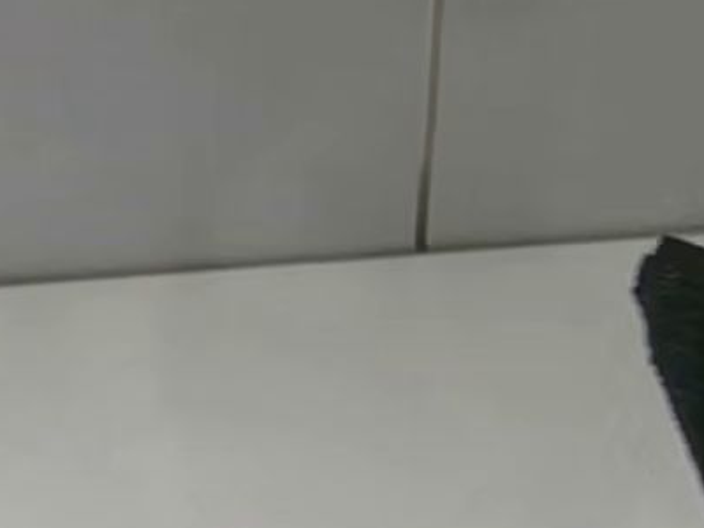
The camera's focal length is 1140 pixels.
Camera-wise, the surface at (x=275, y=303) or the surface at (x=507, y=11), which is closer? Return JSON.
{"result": "surface at (x=507, y=11)"}
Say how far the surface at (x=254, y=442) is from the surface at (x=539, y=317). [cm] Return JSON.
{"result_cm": 9.2}
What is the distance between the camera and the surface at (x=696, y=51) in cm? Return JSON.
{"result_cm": 31.3}
